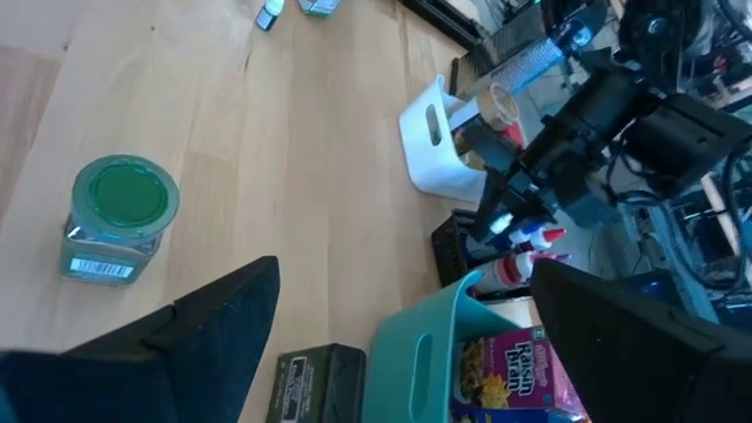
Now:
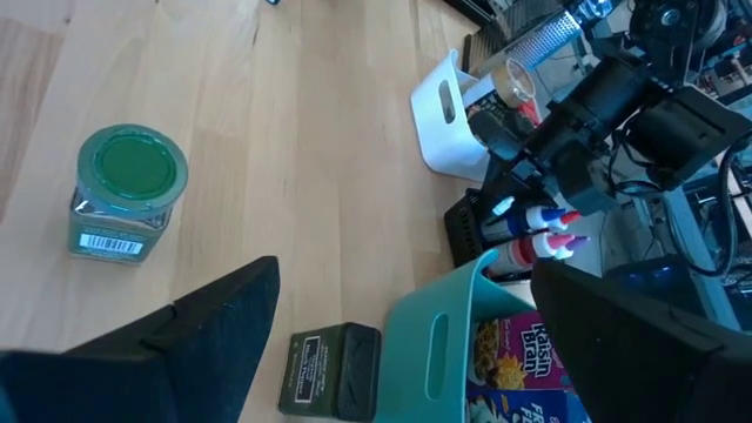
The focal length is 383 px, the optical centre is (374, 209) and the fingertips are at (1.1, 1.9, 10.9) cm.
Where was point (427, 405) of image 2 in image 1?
out of view
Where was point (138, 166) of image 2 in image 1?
[130, 194]
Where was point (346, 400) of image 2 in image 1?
[330, 421]
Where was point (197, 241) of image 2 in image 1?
[187, 263]
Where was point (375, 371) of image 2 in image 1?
[360, 392]
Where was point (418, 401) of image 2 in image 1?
[402, 419]
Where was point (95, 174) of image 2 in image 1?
[89, 202]
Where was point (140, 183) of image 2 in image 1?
[132, 211]
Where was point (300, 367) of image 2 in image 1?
[286, 387]
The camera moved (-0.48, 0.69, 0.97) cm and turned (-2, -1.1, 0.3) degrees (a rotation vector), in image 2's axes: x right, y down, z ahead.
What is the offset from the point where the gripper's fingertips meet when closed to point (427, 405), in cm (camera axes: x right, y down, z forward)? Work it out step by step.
Match in image 1: out of view, so can't triangulate
Depth by eye ~ 26.0 cm
Right of the camera = (x - centre x) * depth / focal length = (427 - 374) * 26.0 / 383 = 3.6 cm
Down from the camera = (y - centre y) * depth / focal length = (405 - 209) * 26.0 / 383 = 13.3 cm
From the fingertips = (right, down, depth) - fingertips = (3.6, 13.3, 26.0) - (1.1, 1.9, 10.9) = (2.5, 11.4, 15.1) cm
If I closed now, would that point be between the fingertips? no
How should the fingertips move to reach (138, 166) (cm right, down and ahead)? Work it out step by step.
Match in image 1: (130, 194)
Lens distortion: small
Without the rotation = (130, 194) rotated by (2, 1.1, -0.3) degrees = (140, 182)
Shift in y = 182 - 166 = 16 px
Pixels from centre = 182 - 209 = -27 px
Depth = (focal length * move down - pixels from centre * move ahead) / shift = (383 * 0.69 - (-27) * 0.97) / 16 = (264.27 - (-26.19)) / 16 = 290.46 / 16 = 18.2 cm
Right of the camera ~ -11.4 cm
Down from the camera ~ -2.1 cm
From the fingertips = (right, down, depth) - fingertips = (-11.4, -2.1, 18.2) - (1.1, 1.9, 10.9) = (-12.5, -4.0, 7.3) cm
If I closed now, would that point be between the fingertips? no
